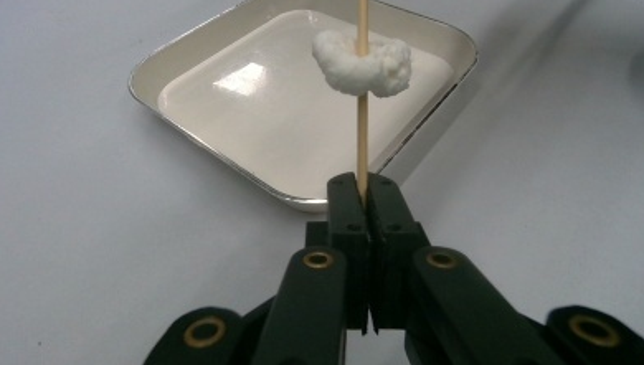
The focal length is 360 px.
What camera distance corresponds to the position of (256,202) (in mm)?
161

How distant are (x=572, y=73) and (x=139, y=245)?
0.811 feet

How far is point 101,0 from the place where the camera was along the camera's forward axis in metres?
0.283

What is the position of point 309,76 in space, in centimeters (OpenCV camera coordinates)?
(-0.7, -6.2, 21.0)

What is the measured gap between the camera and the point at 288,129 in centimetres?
18.5

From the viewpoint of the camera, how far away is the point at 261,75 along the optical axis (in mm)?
214

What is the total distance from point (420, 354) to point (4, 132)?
238 millimetres

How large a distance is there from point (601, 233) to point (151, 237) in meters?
0.187

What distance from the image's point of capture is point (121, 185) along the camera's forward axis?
169mm

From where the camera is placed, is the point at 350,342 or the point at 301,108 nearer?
the point at 350,342

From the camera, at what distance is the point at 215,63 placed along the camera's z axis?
0.222 metres

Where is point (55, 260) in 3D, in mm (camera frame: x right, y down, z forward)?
(-110, 32, 147)

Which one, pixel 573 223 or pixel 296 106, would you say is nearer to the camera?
pixel 573 223

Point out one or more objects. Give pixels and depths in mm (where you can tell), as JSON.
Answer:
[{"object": "thin wooden skewer", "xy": [362, 136]}, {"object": "tray", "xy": [268, 121], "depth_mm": 190}]

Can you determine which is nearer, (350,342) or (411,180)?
(350,342)

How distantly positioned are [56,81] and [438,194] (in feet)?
0.771

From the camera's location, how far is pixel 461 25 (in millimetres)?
243

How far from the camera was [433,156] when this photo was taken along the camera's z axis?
17.3 cm
